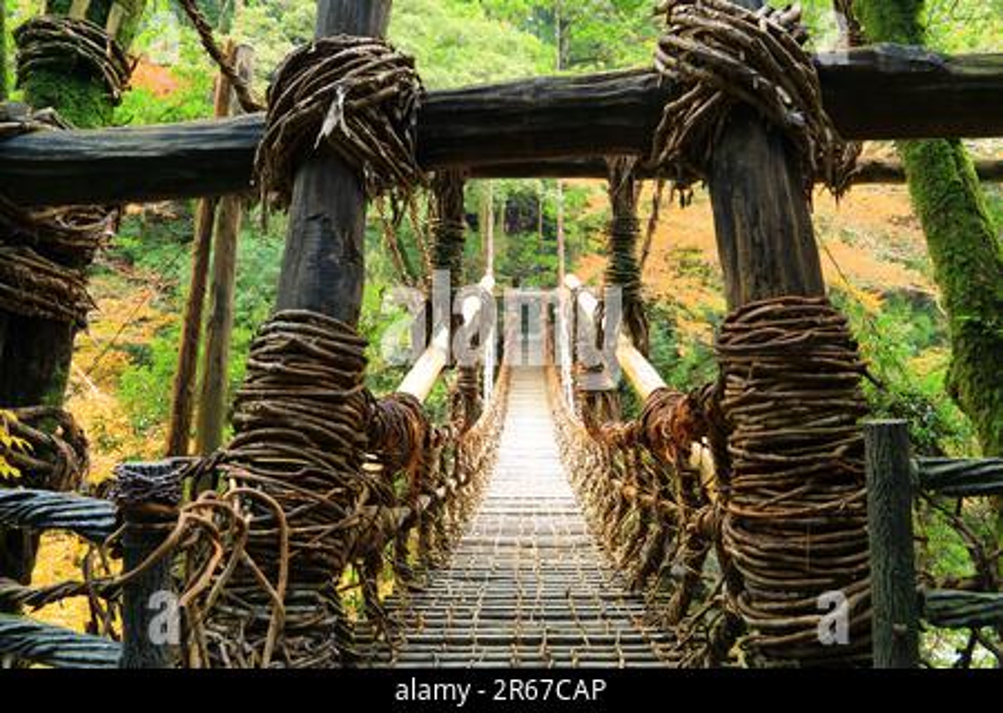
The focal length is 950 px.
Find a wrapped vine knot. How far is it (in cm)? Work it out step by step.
Location: (794, 475)
Endpoints: (785, 297), (807, 662)
Span in pixels = sqrt((807 - 785)**2 + (662 - 297)**2) = 366 px
Actual span ~ 122.3 cm
Depth = focal length * actual span / span in pixels = 950 * 122.3 / 366 = 317.4 cm
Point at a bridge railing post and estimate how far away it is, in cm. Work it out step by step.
Location: (892, 544)
Endpoints: (885, 422), (897, 667)
Span in pixels = sqrt((897 - 885)**2 + (667 - 422)**2) = 245 px
Actual span ~ 74.6 cm
Depth = focal length * actual span / span in pixels = 950 * 74.6 / 245 = 289.3 cm
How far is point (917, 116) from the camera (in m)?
3.567
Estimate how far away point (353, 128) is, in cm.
351.6
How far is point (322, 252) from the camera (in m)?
3.567
